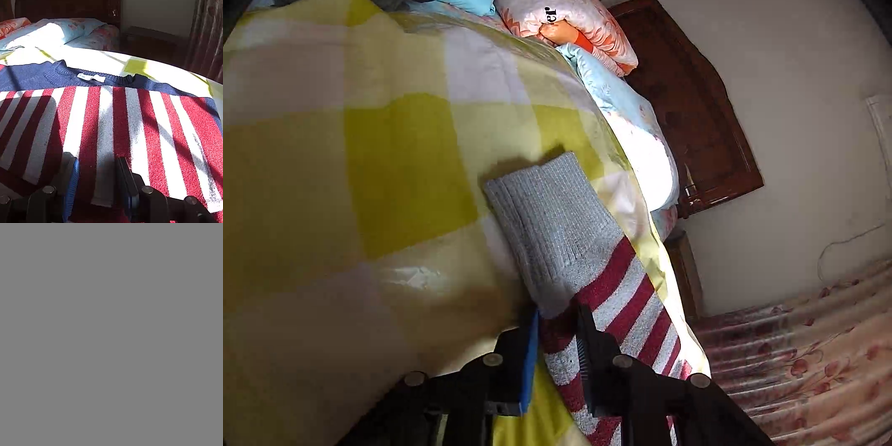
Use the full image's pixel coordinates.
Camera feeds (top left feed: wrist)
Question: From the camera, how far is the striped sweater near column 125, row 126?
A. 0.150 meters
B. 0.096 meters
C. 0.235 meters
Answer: A

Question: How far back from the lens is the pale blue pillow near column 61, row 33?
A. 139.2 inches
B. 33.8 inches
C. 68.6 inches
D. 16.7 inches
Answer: B

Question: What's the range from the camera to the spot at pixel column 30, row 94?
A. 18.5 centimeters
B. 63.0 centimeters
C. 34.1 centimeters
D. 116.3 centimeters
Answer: A

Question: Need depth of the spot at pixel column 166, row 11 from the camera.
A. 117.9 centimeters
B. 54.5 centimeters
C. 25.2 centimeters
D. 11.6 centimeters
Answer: A

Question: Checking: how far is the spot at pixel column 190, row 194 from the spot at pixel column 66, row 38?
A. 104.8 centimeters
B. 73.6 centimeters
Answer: A

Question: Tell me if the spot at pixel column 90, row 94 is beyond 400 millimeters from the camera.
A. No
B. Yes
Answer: A

